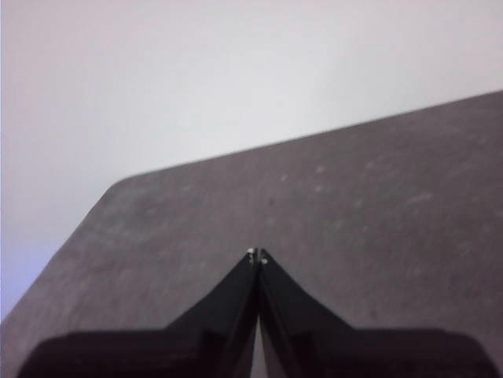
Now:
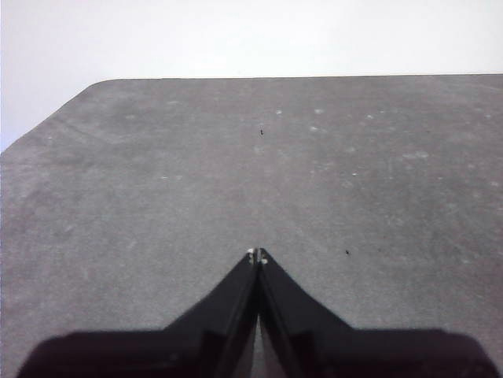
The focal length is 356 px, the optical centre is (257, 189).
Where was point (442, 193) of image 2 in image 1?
[452, 233]
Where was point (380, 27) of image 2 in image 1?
[360, 80]
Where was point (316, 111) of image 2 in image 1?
[318, 170]
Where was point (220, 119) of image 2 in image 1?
[231, 196]
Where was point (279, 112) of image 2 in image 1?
[284, 178]
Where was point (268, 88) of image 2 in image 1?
[270, 155]
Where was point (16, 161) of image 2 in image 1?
[55, 277]
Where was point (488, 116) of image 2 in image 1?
[482, 142]
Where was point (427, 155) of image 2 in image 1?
[431, 195]
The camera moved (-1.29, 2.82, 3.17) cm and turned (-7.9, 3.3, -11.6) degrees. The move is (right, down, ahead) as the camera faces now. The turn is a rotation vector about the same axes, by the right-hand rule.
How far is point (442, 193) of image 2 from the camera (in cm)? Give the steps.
Same point in image 1: (452, 233)
Lens distortion: small
Corrected for the turn = (452, 233) rotated by (7.9, -3.3, 11.6) degrees = (416, 218)
Shift in x = 416 - 442 = -26 px
Pixels from centre = 416 - 257 = 159 px
Depth = (focal length * move right - pixels from centre * move ahead) / shift = (356 * (-1.29) - 159 * 3.17) / (-26) = (-459.24 - 504.03) / (-26) = -963.27 / (-26) = 37.0 cm
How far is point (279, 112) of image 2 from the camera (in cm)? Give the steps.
Same point in image 1: (284, 178)
Lens distortion: small
Corrected for the turn = (284, 178) rotated by (7.9, -3.3, 11.6) degrees = (270, 132)
Shift in y = 132 - 112 = 20 px
Pixels from centre = 132 - 189 = -57 px
Depth = (focal length * move down - pixels from centre * move ahead) / shift = (356 * 2.82 - (-57) * 3.17) / 20 = (1003.92 - (-180.69)) / 20 = 1184.61 / 20 = 59.2 cm
